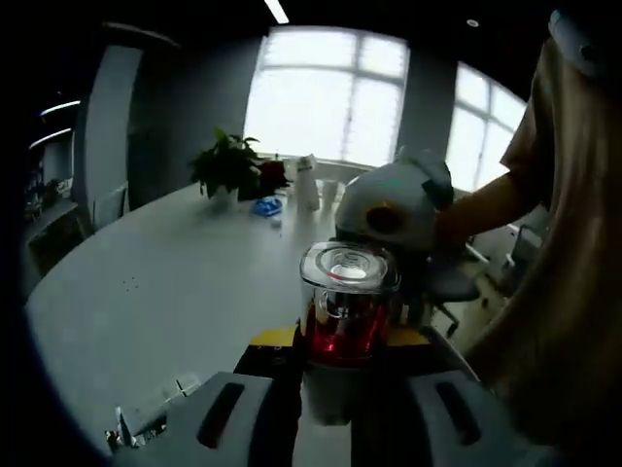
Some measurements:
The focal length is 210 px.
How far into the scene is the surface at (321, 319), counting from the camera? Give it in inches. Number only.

3.4

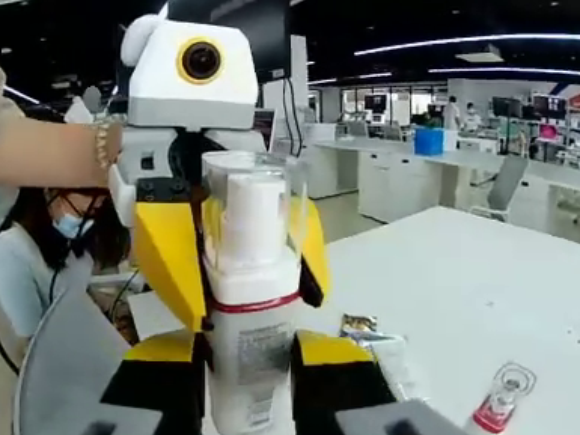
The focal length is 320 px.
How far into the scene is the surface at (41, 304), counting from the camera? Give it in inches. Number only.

20.9

